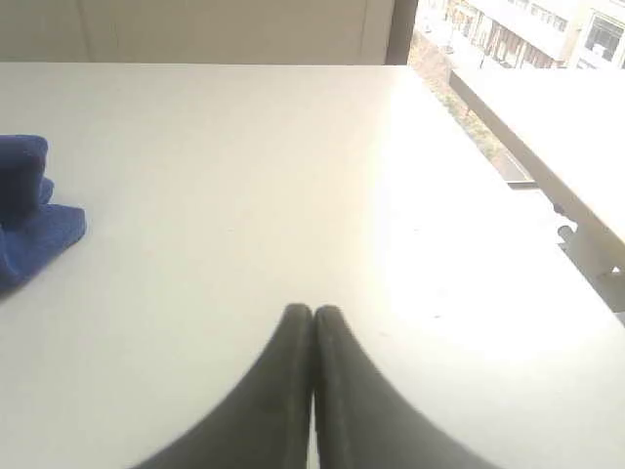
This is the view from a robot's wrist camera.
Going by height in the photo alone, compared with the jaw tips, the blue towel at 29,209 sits higher.
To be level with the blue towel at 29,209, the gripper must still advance 224mm.
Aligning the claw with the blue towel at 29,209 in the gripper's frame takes 196mm to the left and 45mm down.
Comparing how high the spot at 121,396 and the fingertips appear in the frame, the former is lower.
